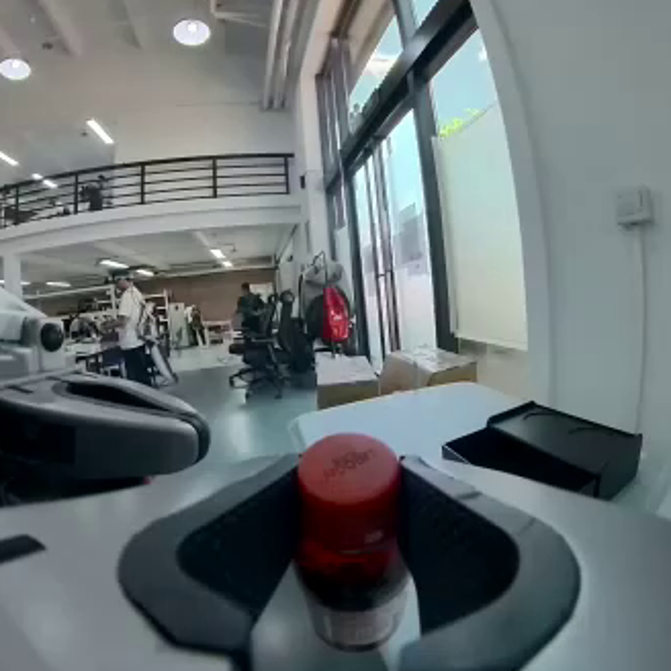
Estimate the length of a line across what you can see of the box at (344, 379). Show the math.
Actual span ≈ 28.7 cm
Edges: (315, 382), (376, 376)
Span in pixels = √((376 - 315)² + (382 - 376)²) = 61 px
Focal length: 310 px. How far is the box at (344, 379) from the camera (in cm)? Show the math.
Depth = focal length × actual span / span in pixels = 310 × 28.7 / 61 = 145.9 cm
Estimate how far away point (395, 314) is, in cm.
271.1
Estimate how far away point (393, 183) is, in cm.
251.9
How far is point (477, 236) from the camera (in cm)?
165.3
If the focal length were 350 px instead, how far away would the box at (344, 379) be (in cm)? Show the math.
Depth = focal length × actual span / span in pixels = 350 × 28.7 / 61 = 164.7 cm
